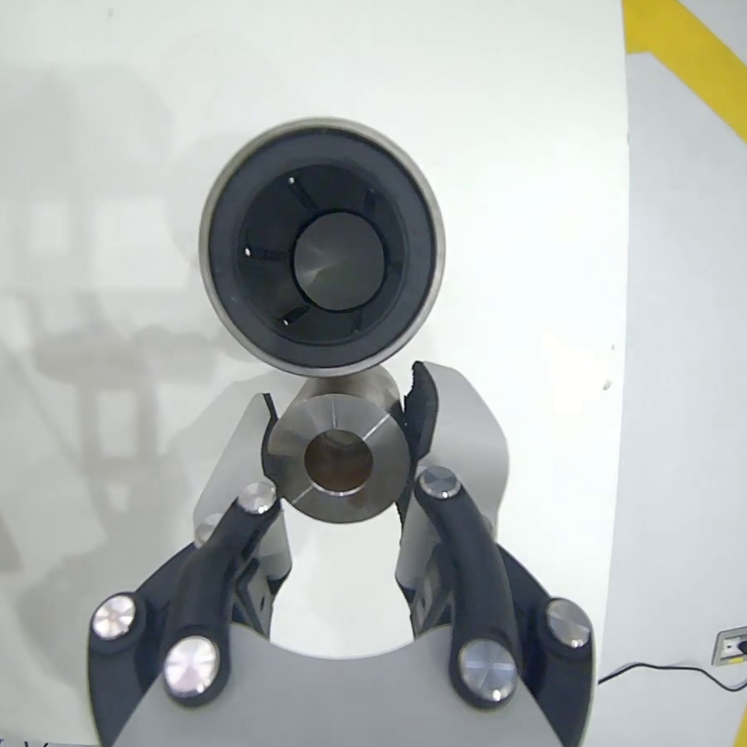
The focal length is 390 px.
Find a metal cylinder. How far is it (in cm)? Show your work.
Location: (335, 450)
Opposite edges: (265, 460), (404, 438)
Span in pixels = √((404 - 265)² + (460 - 438)²) = 141 px
Actual span ≈ 3.7 cm
Depth = focal length × actual span / span in pixels = 390 × 3.7 / 141 = 10.2 cm
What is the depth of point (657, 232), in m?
0.655
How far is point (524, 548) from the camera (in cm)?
18.2
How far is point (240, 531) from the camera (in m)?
0.083
